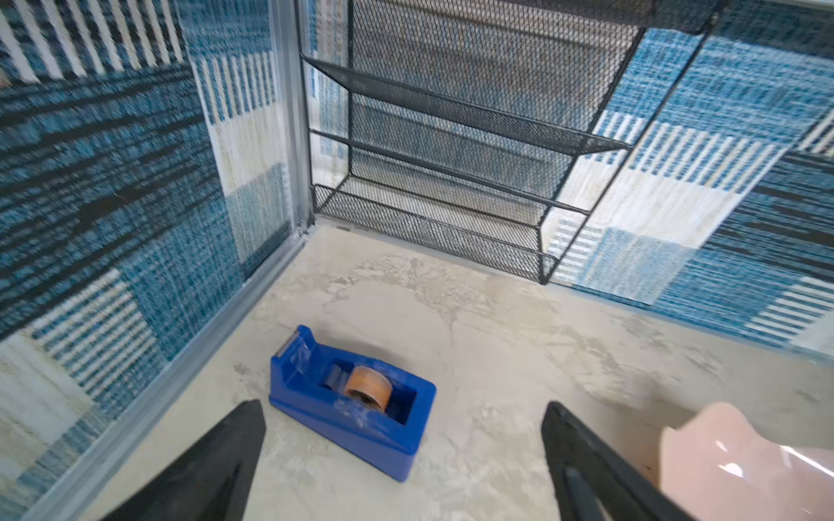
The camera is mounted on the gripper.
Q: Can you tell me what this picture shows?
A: A gripper's dark fingers reach over a pale marbled surface with a blue tape dispenser, a glossy pink object and a black mesh rack, in front of blue and white patterned panels.
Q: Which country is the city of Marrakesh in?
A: Marrakesh is in Morocco.
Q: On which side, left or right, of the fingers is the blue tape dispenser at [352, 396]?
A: Left
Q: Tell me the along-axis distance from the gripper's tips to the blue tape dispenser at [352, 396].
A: 10.6 centimetres
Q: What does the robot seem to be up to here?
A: Possibly reaching for an object
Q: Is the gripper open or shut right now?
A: The gripper is open, with its two dark fingers spread apart.
